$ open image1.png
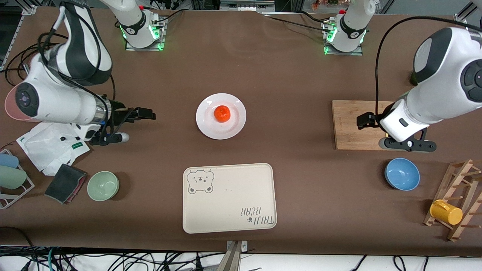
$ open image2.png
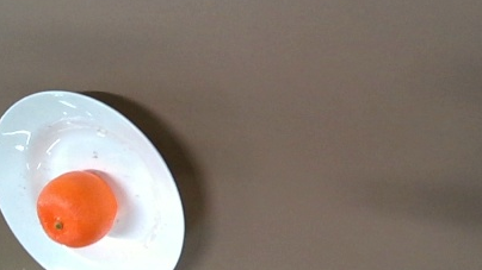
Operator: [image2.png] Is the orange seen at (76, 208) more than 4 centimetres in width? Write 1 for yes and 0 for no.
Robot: 1
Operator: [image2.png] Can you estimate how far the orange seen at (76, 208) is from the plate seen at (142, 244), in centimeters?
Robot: roughly 8.0 centimetres
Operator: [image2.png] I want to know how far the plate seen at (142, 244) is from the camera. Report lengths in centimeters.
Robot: roughly 46.7 centimetres
